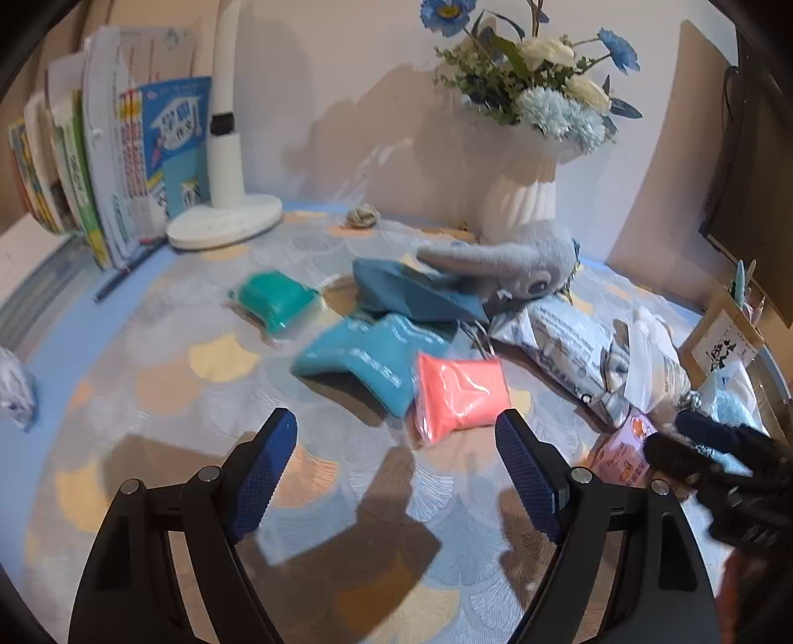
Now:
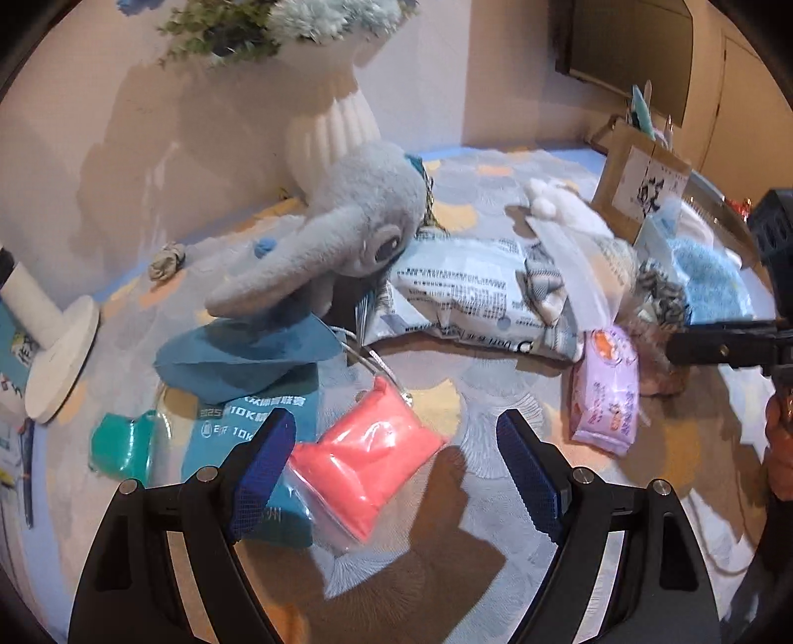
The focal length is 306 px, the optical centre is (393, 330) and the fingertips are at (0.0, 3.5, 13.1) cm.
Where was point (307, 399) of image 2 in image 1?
[444, 342]
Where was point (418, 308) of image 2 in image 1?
[534, 334]
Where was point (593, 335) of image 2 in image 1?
[633, 417]
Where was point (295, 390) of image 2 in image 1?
[439, 334]
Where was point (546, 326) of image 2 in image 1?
[606, 390]
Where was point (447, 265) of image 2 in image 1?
[565, 318]
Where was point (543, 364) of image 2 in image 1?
[592, 421]
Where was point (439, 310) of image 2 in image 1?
[547, 342]
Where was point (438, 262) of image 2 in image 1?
[560, 313]
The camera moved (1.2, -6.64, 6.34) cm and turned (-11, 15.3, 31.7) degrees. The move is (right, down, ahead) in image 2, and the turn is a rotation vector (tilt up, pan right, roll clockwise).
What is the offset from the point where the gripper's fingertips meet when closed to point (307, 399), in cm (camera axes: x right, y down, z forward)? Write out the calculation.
Match in image 1: (444, 342)
Lens distortion: small
Without the rotation = (444, 342) rotated by (11, -15.3, -31.7) degrees = (348, 279)
Shift in y = 279 - 399 = -120 px
Pixels from centre = 279 - 330 = -51 px
Depth = (focal length * move down - pixels from centre * move ahead) / shift = (306 * (-6.64) - (-51) * 6.34) / (-120) = (-2031.84 - (-323.34)) / (-120) = -1708.5 / (-120) = 14.2 cm
Right of the camera ~ -4.2 cm
Down from the camera ~ 3.3 cm
Offset = (right, down, depth) - fingertips = (-4.2, 3.3, 14.2) - (0.0, 3.5, 13.1) = (-4.2, -0.2, 1.1) cm
Between the fingers? maybe
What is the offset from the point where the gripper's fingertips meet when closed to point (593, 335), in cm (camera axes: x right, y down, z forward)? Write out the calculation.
Match in image 1: (633, 417)
Lens distortion: too large to triangulate
Depth ~ 15.7 cm
Right of the camera ~ 12.1 cm
Down from the camera ~ 0.3 cm
Offset = (right, down, depth) - fingertips = (12.1, 0.3, 15.7) - (0.0, 3.5, 13.1) = (12.1, -3.2, 2.6) cm
Between the fingers? no
